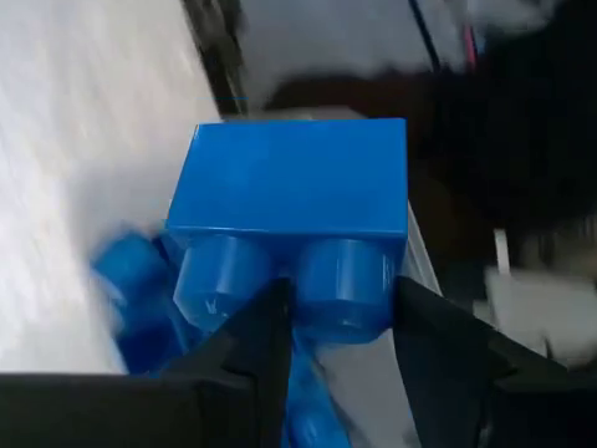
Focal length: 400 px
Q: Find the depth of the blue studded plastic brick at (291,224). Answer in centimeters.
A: Its depth is about 10.1 centimeters.
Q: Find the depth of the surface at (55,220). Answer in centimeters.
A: Its depth is about 27.6 centimeters.
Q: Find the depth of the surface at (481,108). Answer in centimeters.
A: Its depth is about 75.4 centimeters.
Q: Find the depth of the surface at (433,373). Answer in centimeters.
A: Its depth is about 7.5 centimeters.
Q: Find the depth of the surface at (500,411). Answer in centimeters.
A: Its depth is about 5.5 centimeters.
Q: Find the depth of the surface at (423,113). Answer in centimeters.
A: Its depth is about 78.7 centimeters.
